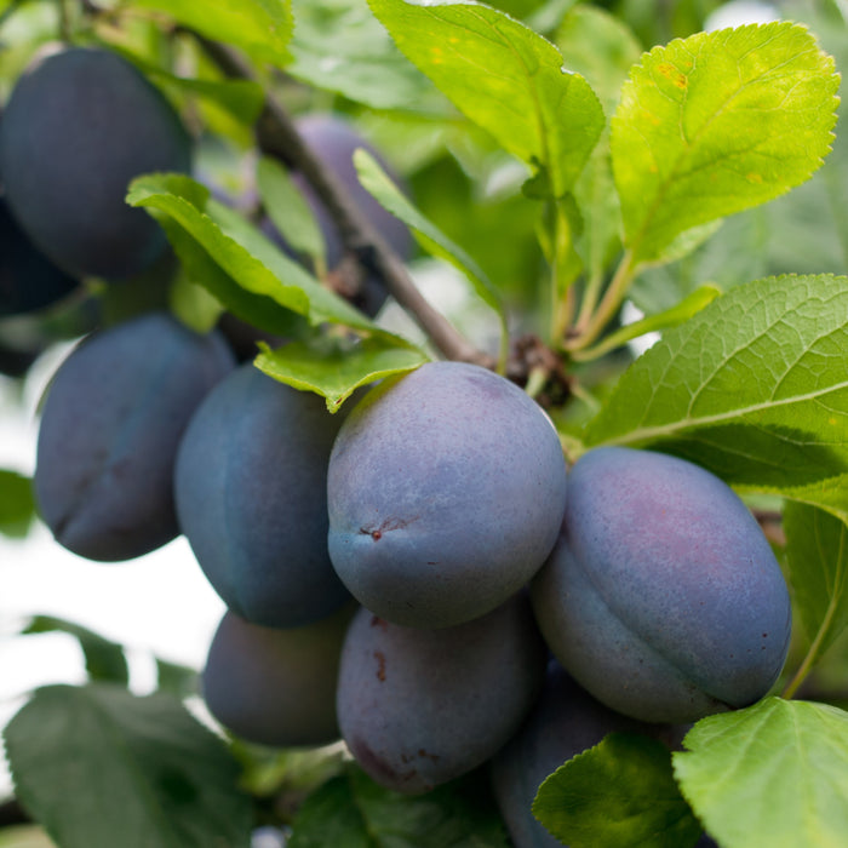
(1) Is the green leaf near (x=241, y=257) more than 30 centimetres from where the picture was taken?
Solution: nope
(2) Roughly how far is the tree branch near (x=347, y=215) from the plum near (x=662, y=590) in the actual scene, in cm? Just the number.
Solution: 12.1
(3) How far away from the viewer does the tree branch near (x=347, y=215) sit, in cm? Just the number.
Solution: 28.0
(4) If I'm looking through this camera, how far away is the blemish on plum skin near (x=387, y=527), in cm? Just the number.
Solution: 19.0
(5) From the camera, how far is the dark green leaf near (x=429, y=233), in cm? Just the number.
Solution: 22.5
